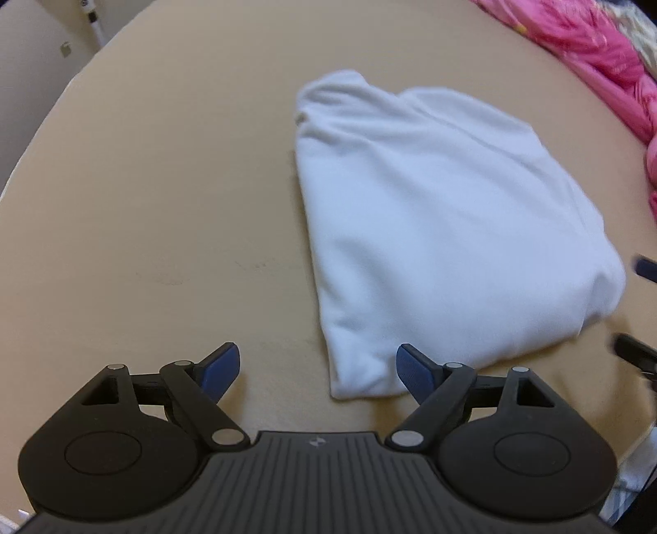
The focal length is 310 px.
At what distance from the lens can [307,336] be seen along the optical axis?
197mm

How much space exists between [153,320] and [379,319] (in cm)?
15.9

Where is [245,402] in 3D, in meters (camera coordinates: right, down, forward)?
(-0.050, 0.076, 0.179)

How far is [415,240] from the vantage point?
0.175 m

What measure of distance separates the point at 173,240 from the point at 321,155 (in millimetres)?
134

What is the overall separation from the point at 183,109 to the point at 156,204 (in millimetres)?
154

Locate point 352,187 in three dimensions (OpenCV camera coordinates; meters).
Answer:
(0.019, -0.062, 0.191)

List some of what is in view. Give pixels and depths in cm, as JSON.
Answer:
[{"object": "folded white garment", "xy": [435, 229], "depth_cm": 17.6}, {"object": "tan table", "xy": [164, 196], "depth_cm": 24.1}]

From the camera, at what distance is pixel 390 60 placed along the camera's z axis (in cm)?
36.2

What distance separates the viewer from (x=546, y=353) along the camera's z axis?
19.1 centimetres

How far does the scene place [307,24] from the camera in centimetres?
41.8

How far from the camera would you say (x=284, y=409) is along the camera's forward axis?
17.9 cm

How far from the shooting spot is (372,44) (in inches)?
15.22

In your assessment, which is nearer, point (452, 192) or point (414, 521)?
point (414, 521)

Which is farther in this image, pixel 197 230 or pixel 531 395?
pixel 197 230

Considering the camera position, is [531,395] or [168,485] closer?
[168,485]

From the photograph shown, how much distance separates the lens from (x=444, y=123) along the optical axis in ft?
0.681

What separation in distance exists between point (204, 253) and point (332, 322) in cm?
11.6
